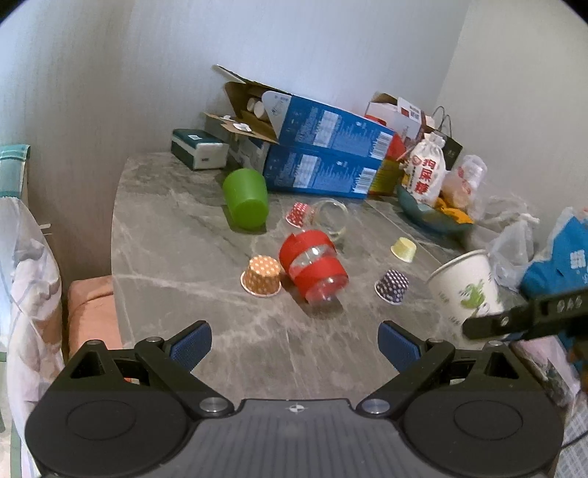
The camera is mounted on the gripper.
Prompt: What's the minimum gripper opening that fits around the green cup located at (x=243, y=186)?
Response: 6.3 cm

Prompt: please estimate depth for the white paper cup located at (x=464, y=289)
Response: 19.6 cm

